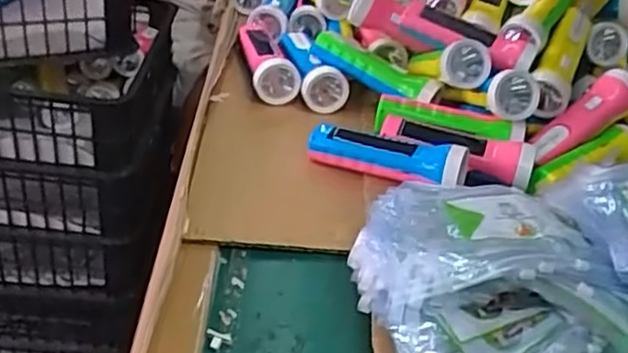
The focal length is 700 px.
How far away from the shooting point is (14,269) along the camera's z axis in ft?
3.832

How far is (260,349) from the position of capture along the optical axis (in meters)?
0.546

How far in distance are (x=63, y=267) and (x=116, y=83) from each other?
1.033 feet

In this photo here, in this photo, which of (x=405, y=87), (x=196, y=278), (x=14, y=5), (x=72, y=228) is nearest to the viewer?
(x=196, y=278)

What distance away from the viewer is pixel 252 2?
1.022 metres

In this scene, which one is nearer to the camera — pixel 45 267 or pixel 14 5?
pixel 14 5

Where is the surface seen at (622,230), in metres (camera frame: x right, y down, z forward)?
(0.240, 0.042, 0.535)

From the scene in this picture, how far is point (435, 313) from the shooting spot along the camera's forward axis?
1.647ft

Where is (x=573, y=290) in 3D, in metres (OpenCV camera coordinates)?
(0.188, 0.082, 0.501)

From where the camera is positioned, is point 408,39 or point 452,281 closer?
point 452,281

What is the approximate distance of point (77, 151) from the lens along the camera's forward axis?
1.028 m

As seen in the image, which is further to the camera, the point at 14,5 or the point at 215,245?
the point at 14,5

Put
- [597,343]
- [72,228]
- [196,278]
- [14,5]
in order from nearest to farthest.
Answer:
[597,343] < [196,278] < [14,5] < [72,228]

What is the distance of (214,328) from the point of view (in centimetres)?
55.3

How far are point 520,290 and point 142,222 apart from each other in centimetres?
71.4

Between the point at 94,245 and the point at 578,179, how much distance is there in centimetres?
77.6

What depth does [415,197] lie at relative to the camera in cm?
61.0

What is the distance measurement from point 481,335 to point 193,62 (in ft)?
3.019

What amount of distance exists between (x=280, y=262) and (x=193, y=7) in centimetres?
85.9

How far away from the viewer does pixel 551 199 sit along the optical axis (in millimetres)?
607

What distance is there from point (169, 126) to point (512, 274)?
2.314ft

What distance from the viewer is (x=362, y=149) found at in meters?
0.710

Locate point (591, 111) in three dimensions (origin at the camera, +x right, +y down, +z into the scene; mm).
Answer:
(301, -70, 745)
